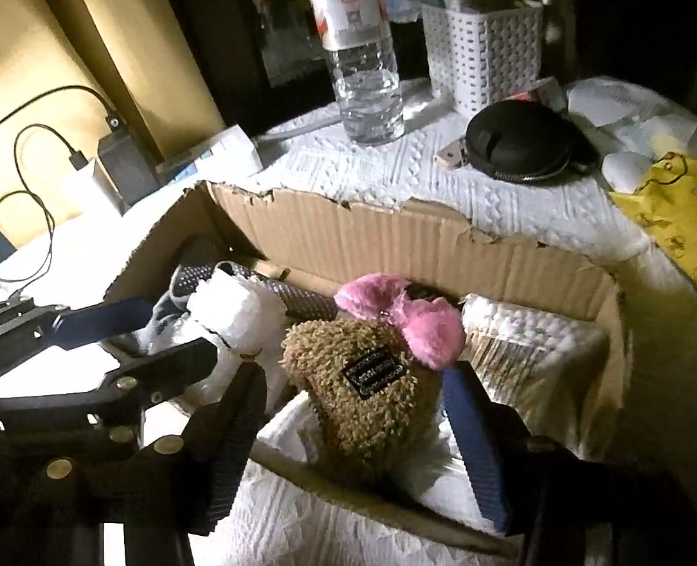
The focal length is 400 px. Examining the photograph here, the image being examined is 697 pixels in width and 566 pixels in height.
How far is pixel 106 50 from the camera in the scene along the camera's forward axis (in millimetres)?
257

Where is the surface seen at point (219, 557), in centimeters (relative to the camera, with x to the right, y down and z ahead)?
(-6.9, 14.8, 16.6)

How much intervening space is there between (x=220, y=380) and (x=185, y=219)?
12.7cm

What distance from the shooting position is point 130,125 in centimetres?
33.2

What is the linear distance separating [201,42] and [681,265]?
1.554ft

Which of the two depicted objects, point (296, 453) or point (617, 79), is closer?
point (296, 453)

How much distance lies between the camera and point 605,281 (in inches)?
6.05

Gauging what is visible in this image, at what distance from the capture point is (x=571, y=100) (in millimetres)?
320

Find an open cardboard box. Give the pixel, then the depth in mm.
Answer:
(393, 237), 208 mm

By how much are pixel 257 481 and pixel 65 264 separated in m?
0.316

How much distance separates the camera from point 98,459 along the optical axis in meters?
0.083

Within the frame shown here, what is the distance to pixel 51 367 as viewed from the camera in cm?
26.2

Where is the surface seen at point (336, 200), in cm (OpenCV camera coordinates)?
(-0.6, -4.4, 21.0)

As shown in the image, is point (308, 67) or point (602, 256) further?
point (308, 67)

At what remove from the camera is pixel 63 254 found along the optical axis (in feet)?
1.154

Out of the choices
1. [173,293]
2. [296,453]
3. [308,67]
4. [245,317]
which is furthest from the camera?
[308,67]

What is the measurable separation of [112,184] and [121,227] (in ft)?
0.148

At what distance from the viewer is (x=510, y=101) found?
28.4 cm

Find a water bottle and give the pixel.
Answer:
[354, 25]
